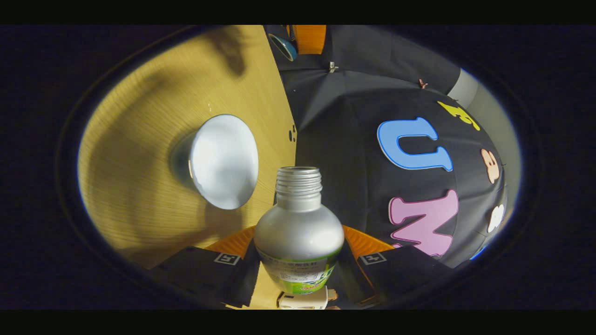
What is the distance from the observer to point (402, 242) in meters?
0.357

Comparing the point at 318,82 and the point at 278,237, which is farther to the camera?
the point at 318,82

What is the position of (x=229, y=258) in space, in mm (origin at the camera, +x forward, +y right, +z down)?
(67, -42, 59)

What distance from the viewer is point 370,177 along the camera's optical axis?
45.4 cm

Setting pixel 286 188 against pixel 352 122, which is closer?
pixel 286 188

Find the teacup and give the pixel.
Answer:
[221, 160]

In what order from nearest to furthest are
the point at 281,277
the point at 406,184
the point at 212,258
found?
the point at 212,258 < the point at 281,277 < the point at 406,184

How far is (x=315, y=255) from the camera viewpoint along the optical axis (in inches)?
3.02

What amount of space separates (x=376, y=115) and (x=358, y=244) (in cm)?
48.6

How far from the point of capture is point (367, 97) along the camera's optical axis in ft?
1.403

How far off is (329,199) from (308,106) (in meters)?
0.398

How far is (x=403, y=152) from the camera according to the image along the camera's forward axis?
1.331 feet

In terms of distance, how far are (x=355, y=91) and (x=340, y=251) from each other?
0.558m

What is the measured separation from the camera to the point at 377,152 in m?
0.436

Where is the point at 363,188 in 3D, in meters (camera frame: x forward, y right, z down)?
(0.465, 0.218, 0.065)

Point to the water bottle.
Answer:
(298, 232)

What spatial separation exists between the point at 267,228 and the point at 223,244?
4.2 centimetres

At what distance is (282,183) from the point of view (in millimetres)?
90

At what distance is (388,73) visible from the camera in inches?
14.22
